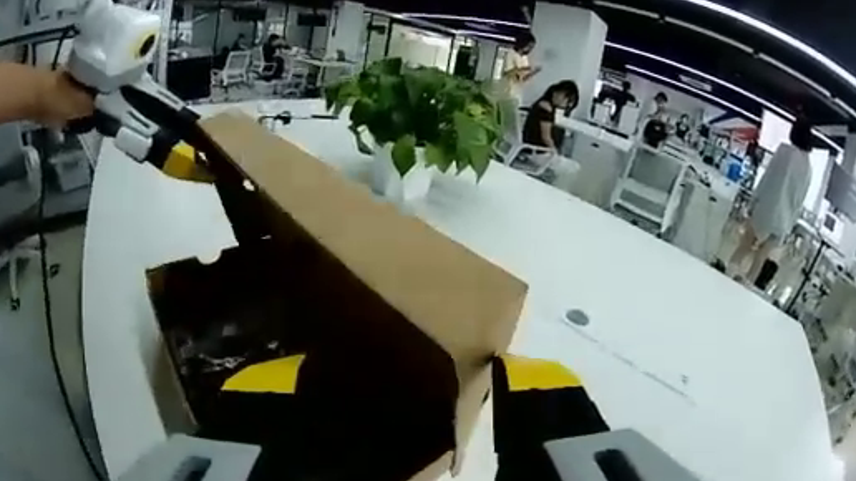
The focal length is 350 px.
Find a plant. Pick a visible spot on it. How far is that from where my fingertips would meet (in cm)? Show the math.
Where the fingertips would meet: pixel (429, 348), depth ~ 12.8 cm
Plant: pixel (433, 111), depth ~ 63.6 cm
Ahead = object depth - fingertip depth = 63.6 - 12.8 = 50.8 cm
Right of the fingertips ~ 5.2 cm
Down from the fingertips ~ -23.1 cm
Distance = sqrt(ahead**2 + right**2 + down**2) = sqrt(50.8**2 + 5.2**2 + (-23.1)**2) = 56.0 cm
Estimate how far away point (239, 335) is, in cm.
31.1
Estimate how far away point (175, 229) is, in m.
0.505
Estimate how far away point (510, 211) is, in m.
0.799
